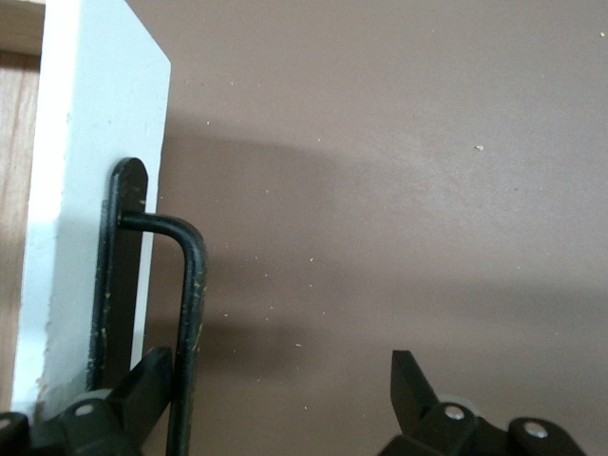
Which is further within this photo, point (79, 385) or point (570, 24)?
point (570, 24)

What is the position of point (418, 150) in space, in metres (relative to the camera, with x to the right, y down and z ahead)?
(0.090, -0.066, 0.297)

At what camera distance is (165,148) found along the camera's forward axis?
29.0 cm

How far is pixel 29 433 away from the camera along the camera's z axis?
0.10 metres

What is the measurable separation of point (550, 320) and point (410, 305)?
12.0 cm

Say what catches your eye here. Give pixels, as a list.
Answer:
- black handle (195, 314)

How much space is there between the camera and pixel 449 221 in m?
0.30

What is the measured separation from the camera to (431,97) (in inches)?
11.65

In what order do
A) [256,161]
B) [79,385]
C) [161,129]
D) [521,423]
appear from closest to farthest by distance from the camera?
[521,423] → [79,385] → [161,129] → [256,161]

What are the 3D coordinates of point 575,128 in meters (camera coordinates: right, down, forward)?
(0.221, -0.085, 0.301)

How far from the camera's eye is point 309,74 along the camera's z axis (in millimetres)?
292

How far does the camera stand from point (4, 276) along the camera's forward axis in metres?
0.27

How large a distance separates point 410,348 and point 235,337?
144 mm

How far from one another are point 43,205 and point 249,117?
19.8 centimetres

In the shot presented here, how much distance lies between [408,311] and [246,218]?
15.2cm

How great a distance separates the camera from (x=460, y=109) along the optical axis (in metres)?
0.30

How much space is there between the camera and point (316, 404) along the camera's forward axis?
30.1cm

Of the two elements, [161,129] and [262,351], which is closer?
[161,129]
